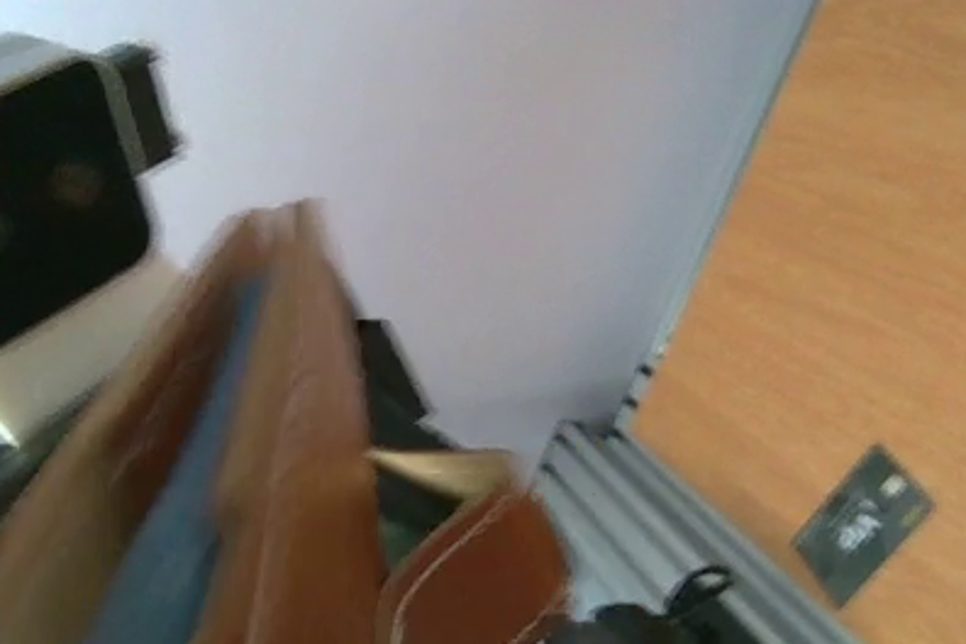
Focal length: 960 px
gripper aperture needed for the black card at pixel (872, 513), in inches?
I'd estimate 1.8 inches.
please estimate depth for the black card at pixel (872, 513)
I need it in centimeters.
That's 53.8 centimeters.
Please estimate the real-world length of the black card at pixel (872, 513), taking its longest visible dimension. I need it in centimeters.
Roughly 8.1 centimeters at its longest.
